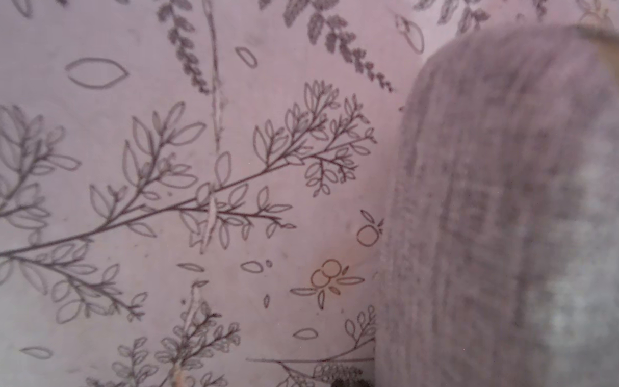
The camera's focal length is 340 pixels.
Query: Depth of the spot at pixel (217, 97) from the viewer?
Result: roughly 8.1 cm
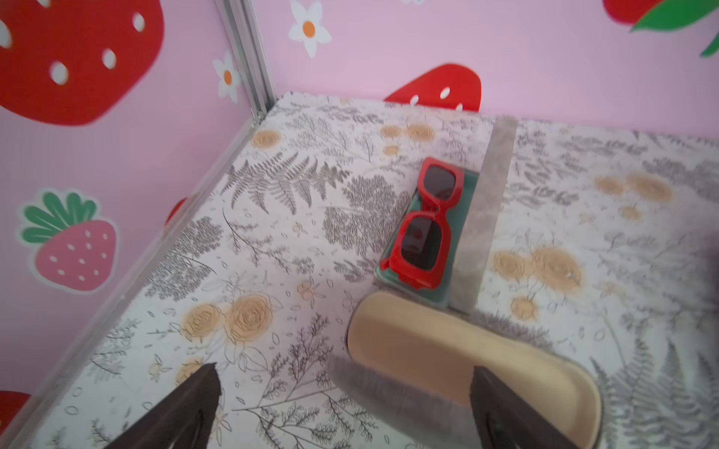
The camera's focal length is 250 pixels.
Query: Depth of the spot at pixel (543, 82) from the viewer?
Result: roughly 33.2 cm
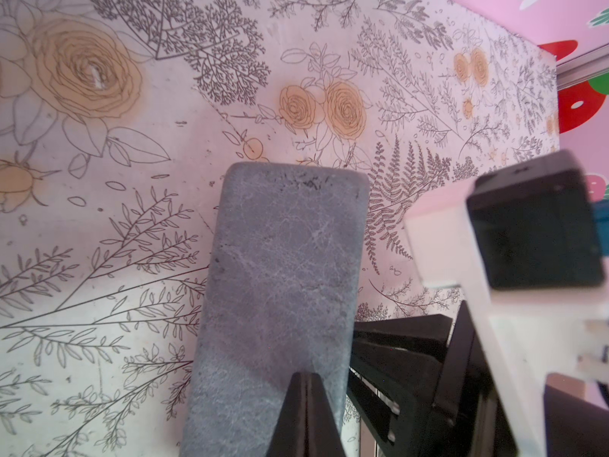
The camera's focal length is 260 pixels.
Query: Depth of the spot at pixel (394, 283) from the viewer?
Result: roughly 21.3 cm
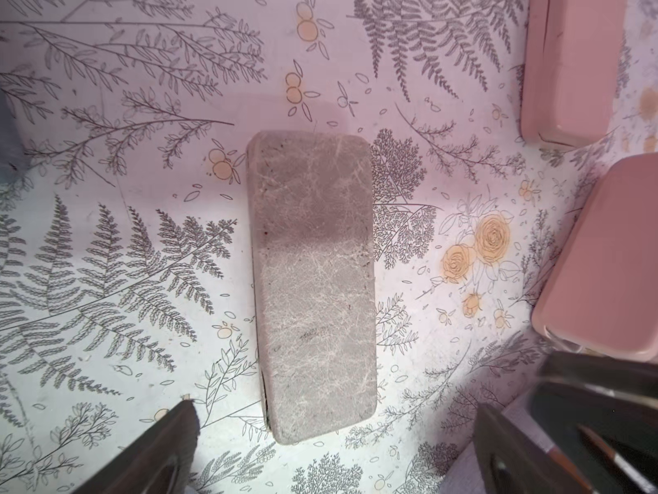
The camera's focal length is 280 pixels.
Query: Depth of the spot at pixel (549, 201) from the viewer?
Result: roughly 24.3 cm
